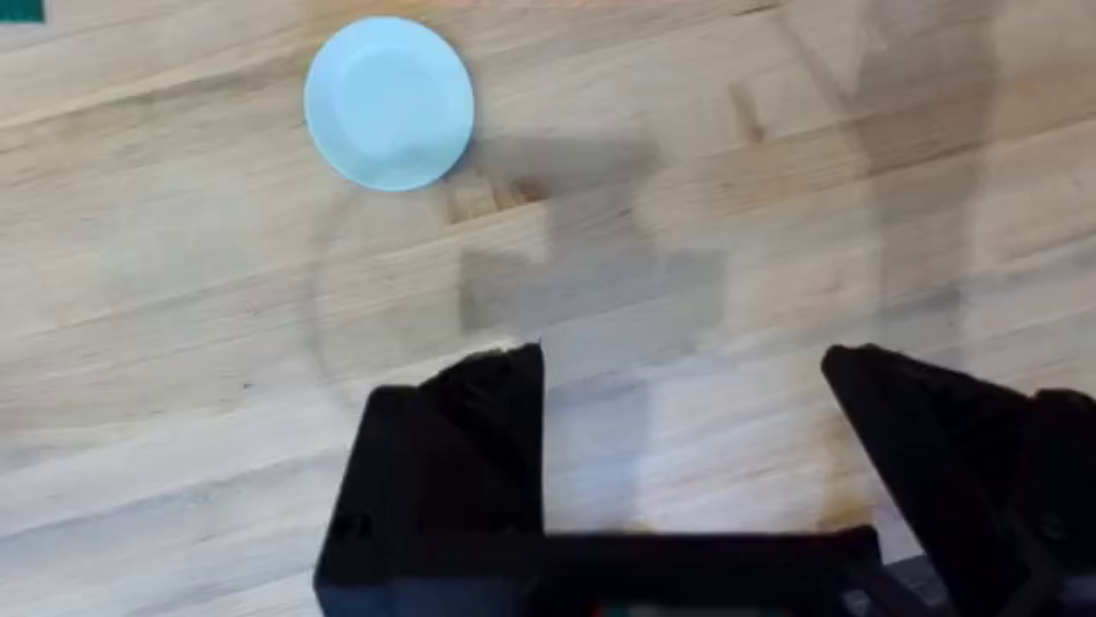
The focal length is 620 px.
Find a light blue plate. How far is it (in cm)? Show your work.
Pixel: (389, 101)
Endpoints: (303, 104), (475, 104)
Span in pixels = 475 − 303 = 172 px
Physical span ≈ 11.6 cm
Distance = focal length × physical span / span in pixels = 620 × 11.6 / 172 = 41.8 cm
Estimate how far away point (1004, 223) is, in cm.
47.7
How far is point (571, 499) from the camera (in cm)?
48.9
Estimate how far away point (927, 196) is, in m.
0.470
